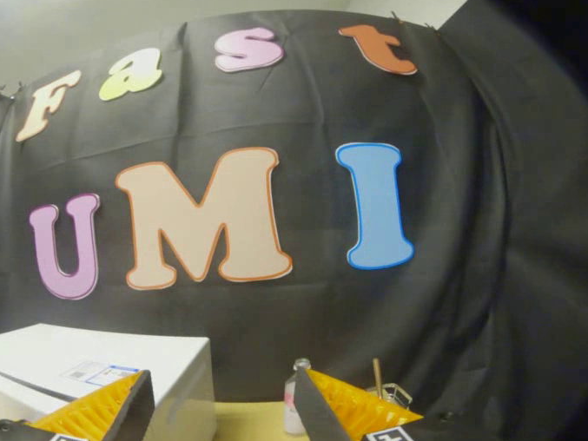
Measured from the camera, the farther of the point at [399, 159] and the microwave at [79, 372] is the point at [399, 159].
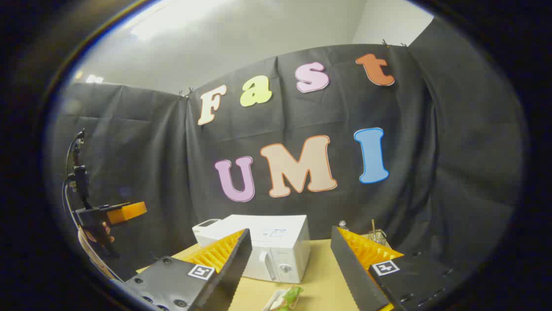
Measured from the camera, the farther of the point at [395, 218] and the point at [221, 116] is the point at [221, 116].
